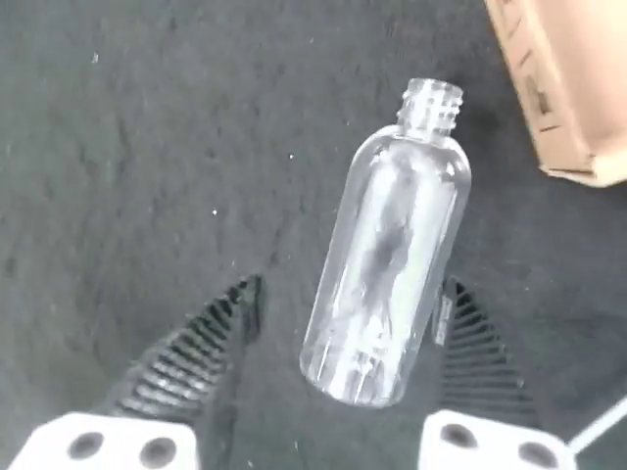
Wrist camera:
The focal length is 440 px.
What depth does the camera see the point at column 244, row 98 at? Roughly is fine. approx. 18cm
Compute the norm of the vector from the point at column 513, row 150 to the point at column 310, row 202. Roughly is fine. approx. 8cm
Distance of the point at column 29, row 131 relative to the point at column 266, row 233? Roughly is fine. approx. 12cm
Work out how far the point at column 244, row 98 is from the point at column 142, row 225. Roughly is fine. approx. 7cm
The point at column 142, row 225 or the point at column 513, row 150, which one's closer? the point at column 513, row 150
